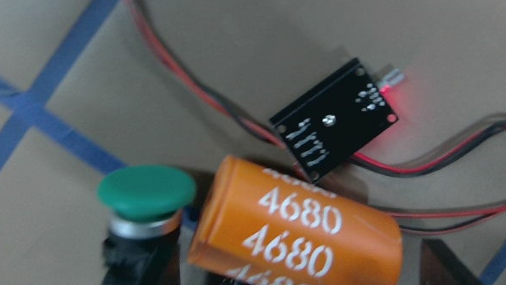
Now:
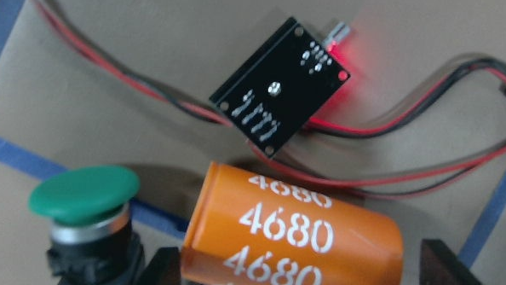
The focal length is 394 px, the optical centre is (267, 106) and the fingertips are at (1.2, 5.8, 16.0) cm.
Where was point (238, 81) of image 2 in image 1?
[297, 108]
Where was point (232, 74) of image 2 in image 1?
[294, 101]
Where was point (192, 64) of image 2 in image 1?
[256, 84]
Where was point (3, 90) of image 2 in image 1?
[81, 81]
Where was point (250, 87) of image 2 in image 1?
[307, 115]
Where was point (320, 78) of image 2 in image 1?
[371, 116]
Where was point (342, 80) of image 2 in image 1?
[391, 122]
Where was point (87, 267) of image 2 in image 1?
[139, 262]
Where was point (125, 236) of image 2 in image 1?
[174, 238]
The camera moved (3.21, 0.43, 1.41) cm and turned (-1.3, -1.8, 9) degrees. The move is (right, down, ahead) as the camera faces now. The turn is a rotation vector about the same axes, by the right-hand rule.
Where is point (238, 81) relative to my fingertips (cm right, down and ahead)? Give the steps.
Match in image 1: (297, 108)
Lens distortion: small
Without the rotation = (297, 108) rotated by (1.3, 1.8, -9) degrees = (309, 93)
Disparity in x = 309 − 238 = 71 px
Pixels from centre = 309 − 267 = 42 px
Depth = (focal length × move right − pixels from centre × move ahead) / disparity = (394 × 3.21 − 42 × 1.41) / 71 = (1264.74 − 59.22) / 71 = 1205.52 / 71 = 17.0 cm
Right of the camera = (x − centre x) × depth / focal length = (238 − 267) × 17.0 / 394 = -1.3 cm
Down from the camera = (y − centre y) × depth / focal length = (81 − 106) × 17.0 / 394 = -1.1 cm
From the fingertips = (right, down, depth) − fingertips = (-1.3, -1.1, 17.0) − (1.2, 5.8, 16.0) = (-2.5, -6.9, 1.0) cm
Between the fingers? no
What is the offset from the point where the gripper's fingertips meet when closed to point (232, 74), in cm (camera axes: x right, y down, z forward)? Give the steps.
Match in image 1: (294, 101)
Lens distortion: small
Without the rotation = (294, 101) rotated by (1.3, 1.8, -9) degrees = (305, 87)
Disparity in x = 305 − 232 = 73 px
Pixels from centre = 305 − 267 = 38 px
Depth = (focal length × move right − pixels from centre × move ahead) / disparity = (394 × 3.21 − 38 × 1.41) / 73 = (1264.74 − 53.58) / 73 = 1211.16 / 73 = 16.6 cm
Right of the camera = (x − centre x) × depth / focal length = (232 − 267) × 16.6 / 394 = -1.5 cm
Down from the camera = (y − centre y) × depth / focal length = (74 − 106) × 16.6 / 394 = -1.3 cm
From the fingertips = (right, down, depth) − fingertips = (-1.5, -1.3, 16.6) − (1.2, 5.8, 16.0) = (-2.7, -7.1, 0.6) cm
Between the fingers? no
